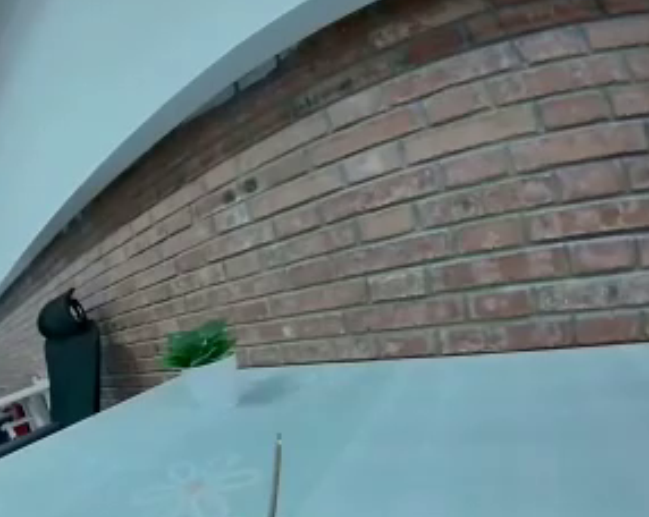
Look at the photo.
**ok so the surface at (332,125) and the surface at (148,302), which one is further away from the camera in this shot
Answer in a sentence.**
The surface at (148,302) is more distant.

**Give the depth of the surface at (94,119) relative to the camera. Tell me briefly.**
33.9 in.

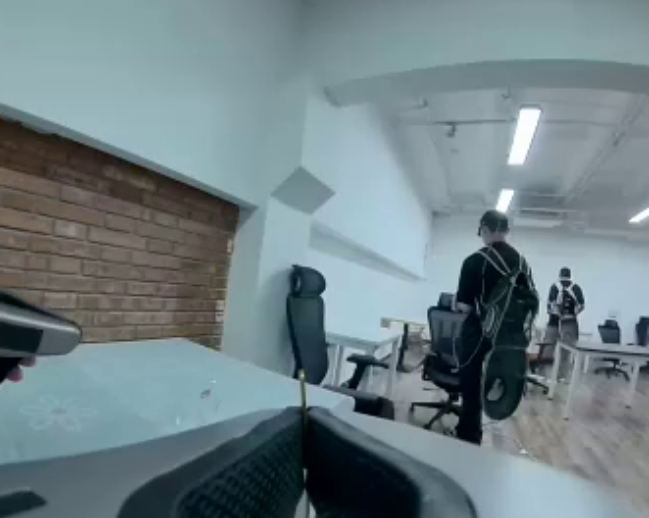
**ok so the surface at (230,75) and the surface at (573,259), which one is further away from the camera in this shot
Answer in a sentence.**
The surface at (573,259) is more distant.

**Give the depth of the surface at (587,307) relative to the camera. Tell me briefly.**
160.3 in.

